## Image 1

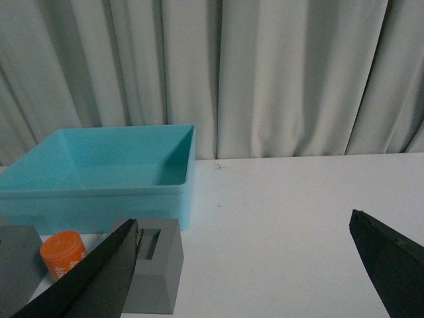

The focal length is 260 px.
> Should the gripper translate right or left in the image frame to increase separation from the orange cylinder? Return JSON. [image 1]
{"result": "right"}
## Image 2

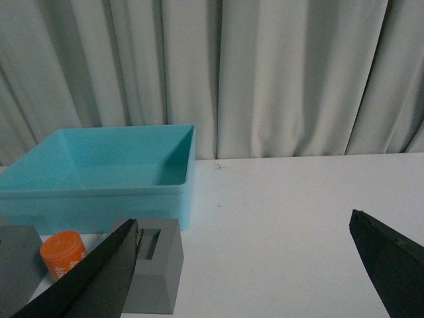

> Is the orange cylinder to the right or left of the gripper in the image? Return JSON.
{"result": "left"}
